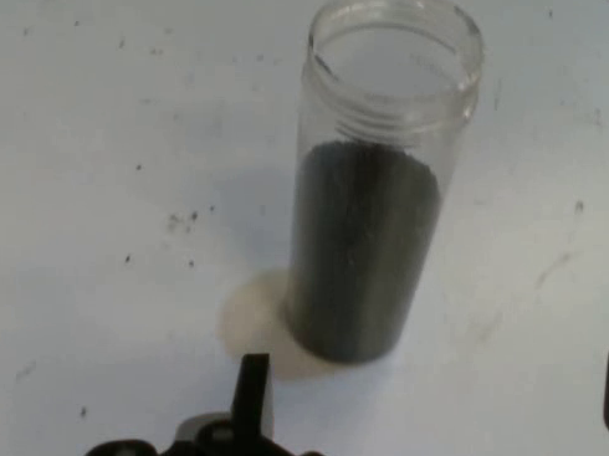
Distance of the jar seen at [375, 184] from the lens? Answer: Approx. 280 mm.
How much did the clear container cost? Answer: Can't tell from the photo.
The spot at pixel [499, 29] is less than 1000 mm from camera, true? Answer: Yes.
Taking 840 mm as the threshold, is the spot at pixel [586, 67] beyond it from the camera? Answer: No.
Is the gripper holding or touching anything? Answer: No, the gripper doesn't appear to be holding or touching anything.
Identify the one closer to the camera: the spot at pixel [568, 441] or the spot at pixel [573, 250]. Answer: The spot at pixel [568, 441].
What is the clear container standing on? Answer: The clear container is standing on a white surface.
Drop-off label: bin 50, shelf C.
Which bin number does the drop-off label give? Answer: The drop-off label gives bin 50.
